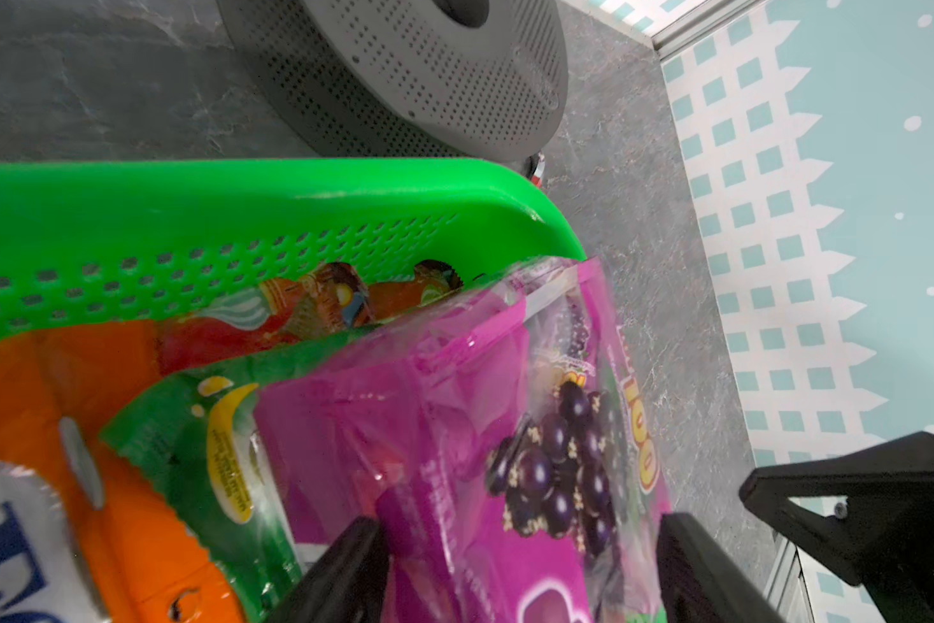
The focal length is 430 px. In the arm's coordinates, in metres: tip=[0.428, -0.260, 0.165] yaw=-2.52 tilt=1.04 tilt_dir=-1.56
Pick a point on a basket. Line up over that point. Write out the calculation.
Basket: at (28, 244)
Going straight down, the gripper lands at: (498, 539)
Error right in the image: about -0.090 m
Error up in the image: about 0.057 m
Image right, in the arm's axes = (cos(yaw), sin(yaw)) = (cos(-2.52), sin(-2.52)) = (-0.813, -0.582)
Image up, in the arm's axes = (-sin(yaw), cos(yaw)) = (0.582, -0.813)
Move = error right * image right + error up * image up = -0.090 * (-0.813, -0.582) + 0.057 * (0.582, -0.813) = (0.106, 0.006) m
Target = tip + move = (0.428, -0.260) + (0.106, 0.006) = (0.534, -0.254) m
Length of the move = sqrt(0.106^2 + 0.006^2) = 0.106 m
Lined up before the move (within 0.02 m)? 0.106 >= 0.02, so no
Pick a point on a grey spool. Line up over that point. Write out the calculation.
Grey spool: at (397, 37)
Going straight down, the gripper lands at: (498, 539)
Error right in the image: about -0.005 m
Error up in the image: about 0.191 m
Image right, in the arm's axes = (cos(yaw), sin(yaw)) = (cos(-2.52), sin(-2.52)) = (-0.813, -0.582)
Image up, in the arm's axes = (-sin(yaw), cos(yaw)) = (0.582, -0.813)
Move = error right * image right + error up * image up = -0.005 * (-0.813, -0.582) + 0.191 * (0.582, -0.813) = (0.115, -0.152) m
Target = tip + move = (0.428, -0.260) + (0.115, -0.152) = (0.543, -0.412) m
Length of the move = sqrt(0.115^2 + (-0.152)^2) = 0.191 m
Lined up before the move (within 0.02 m)? 0.191 >= 0.02, so no
